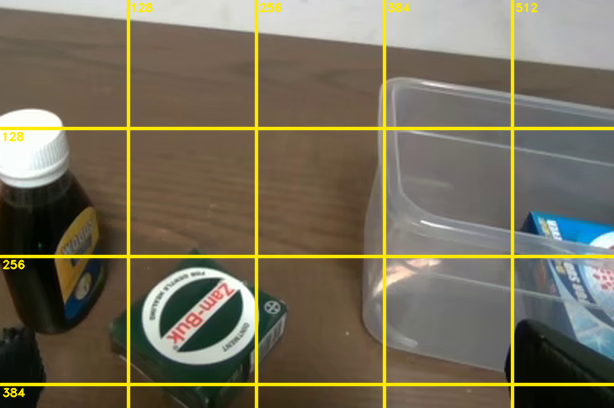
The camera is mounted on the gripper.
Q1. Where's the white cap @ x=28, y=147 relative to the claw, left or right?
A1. left

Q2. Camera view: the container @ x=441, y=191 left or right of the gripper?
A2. right

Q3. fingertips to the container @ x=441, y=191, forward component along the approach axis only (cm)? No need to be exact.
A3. 22 cm

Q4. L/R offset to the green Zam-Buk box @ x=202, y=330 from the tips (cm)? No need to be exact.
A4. left 3 cm

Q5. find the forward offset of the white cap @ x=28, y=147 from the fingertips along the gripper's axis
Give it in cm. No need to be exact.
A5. 11 cm

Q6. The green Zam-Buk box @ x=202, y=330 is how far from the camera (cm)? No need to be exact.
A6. 23 cm

